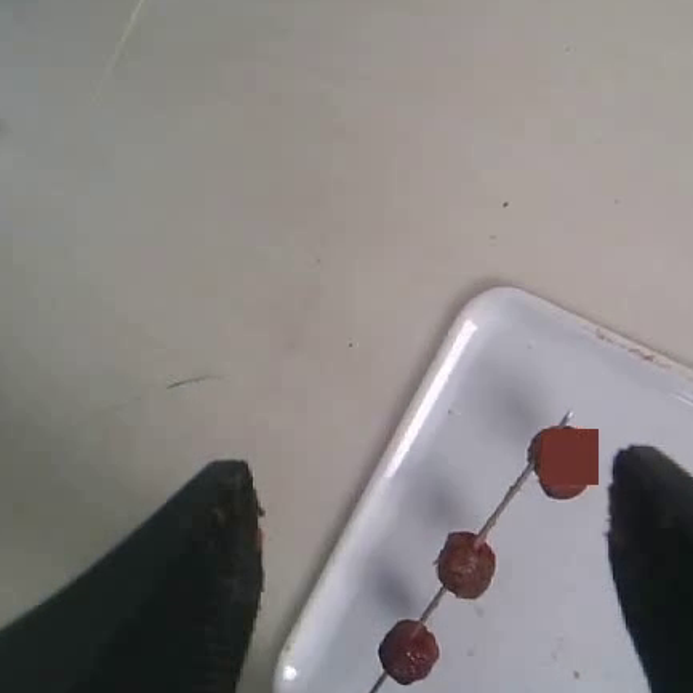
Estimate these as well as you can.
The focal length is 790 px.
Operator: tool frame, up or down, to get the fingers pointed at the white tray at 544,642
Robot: down
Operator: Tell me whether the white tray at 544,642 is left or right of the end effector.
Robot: right
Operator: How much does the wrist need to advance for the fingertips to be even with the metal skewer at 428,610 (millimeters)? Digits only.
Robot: 199
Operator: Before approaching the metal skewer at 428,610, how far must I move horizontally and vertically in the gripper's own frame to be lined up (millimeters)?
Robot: 5 right, 199 down
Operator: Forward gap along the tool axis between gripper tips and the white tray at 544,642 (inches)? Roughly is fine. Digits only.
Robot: 7
